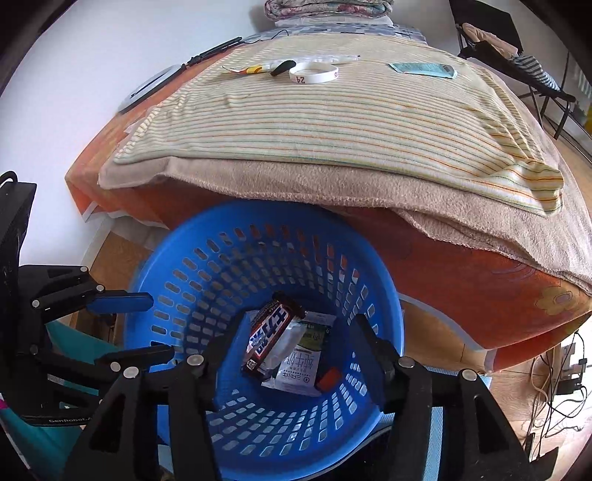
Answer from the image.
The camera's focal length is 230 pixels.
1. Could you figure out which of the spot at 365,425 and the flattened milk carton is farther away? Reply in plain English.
This photo doesn't show any flattened milk carton.
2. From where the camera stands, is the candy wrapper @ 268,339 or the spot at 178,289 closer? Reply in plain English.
From the camera's viewpoint, the closer of the candy wrapper @ 268,339 and the spot at 178,289 is the spot at 178,289.
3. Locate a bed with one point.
333,121
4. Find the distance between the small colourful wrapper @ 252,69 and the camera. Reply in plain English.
From the lens, the small colourful wrapper @ 252,69 is about 0.233 meters away.
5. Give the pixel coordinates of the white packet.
302,365
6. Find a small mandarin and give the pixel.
I'd need a view that shows the small mandarin, and this one doesn't.
